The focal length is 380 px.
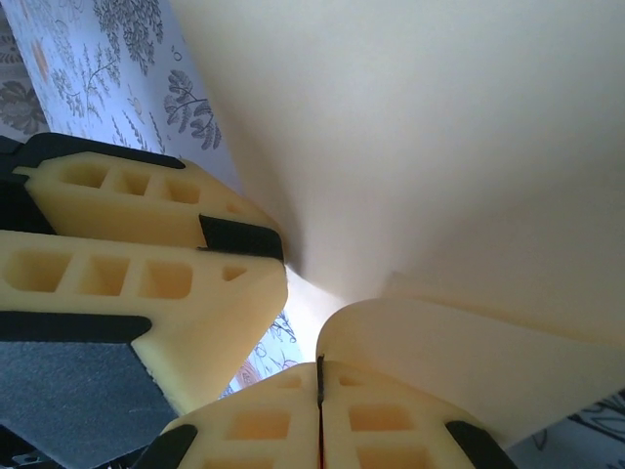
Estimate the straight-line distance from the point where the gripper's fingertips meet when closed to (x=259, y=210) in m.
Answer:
0.05

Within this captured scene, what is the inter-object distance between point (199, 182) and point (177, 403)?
0.189 feet

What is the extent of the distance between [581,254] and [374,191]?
0.116 ft

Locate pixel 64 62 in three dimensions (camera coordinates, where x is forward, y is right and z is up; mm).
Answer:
(267, -177, 122)

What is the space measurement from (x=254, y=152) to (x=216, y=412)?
0.07 m

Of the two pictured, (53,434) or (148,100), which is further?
(148,100)

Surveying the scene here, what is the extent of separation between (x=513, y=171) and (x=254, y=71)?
6.4 centimetres

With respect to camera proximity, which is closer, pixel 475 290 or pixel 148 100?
pixel 475 290

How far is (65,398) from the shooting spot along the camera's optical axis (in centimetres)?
7.1

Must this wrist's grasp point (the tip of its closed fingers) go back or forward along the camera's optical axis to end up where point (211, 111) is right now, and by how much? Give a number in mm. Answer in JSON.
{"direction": "forward", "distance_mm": 21}

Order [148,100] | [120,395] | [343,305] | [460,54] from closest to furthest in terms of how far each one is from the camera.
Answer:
[460,54]
[120,395]
[343,305]
[148,100]

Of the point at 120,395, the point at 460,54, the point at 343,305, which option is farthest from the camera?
the point at 343,305

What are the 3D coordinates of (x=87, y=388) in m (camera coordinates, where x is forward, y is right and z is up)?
(0.070, -0.042, -0.029)

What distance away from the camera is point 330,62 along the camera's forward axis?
70mm

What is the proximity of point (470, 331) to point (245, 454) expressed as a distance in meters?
0.04

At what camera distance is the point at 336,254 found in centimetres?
8.9

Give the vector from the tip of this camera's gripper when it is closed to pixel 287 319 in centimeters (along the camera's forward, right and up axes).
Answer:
(3.0, -1.0, 0.8)

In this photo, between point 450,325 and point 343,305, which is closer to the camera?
point 450,325

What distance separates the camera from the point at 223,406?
6.8 centimetres

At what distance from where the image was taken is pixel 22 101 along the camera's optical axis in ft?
1.67

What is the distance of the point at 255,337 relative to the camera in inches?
3.69

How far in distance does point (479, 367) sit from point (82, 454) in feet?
0.29

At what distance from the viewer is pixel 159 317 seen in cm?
7.1

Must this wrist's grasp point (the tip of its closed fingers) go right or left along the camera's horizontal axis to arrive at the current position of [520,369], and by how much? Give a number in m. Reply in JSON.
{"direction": "right", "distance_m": 0.030}

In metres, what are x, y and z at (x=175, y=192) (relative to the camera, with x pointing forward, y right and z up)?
(0.107, -0.040, 0.012)

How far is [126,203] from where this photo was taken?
0.09 meters

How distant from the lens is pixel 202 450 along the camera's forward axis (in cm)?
5.6
